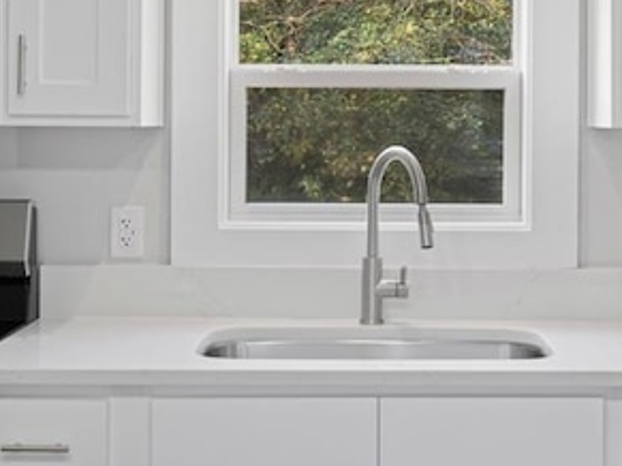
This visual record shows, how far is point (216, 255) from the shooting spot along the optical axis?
297 centimetres

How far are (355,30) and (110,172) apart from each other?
67cm

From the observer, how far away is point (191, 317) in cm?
295

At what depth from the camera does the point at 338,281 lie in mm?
2949

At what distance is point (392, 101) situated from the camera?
300 centimetres

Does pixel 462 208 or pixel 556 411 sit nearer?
pixel 556 411

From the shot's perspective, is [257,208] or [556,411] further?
[257,208]

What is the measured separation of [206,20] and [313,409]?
1.03m

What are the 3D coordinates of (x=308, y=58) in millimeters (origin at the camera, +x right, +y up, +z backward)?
(-5, 418, -3011)

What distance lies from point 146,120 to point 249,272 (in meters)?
0.45

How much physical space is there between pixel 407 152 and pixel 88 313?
2.79 ft

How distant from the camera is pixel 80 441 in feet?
7.77

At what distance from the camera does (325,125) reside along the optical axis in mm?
3017

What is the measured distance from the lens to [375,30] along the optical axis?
9.82ft

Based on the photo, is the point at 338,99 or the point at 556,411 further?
the point at 338,99

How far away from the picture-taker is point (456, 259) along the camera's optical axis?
293cm

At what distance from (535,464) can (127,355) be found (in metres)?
0.80

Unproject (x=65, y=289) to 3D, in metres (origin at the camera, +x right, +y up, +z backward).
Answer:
(-0.57, -0.13, -2.98)

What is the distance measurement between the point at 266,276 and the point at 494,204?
57cm

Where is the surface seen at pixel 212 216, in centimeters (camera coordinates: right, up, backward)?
(-23, 4, -296)

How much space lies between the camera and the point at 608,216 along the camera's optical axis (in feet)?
9.57
